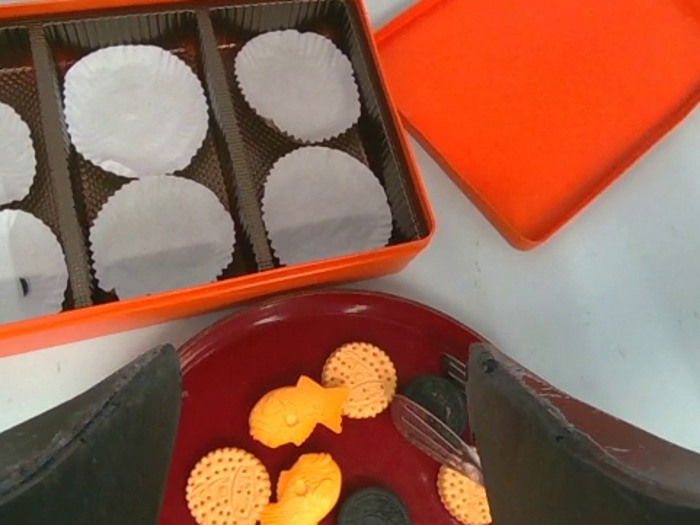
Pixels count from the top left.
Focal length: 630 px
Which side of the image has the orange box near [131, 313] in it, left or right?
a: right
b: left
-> b
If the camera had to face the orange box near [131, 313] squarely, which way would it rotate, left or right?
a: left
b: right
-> a
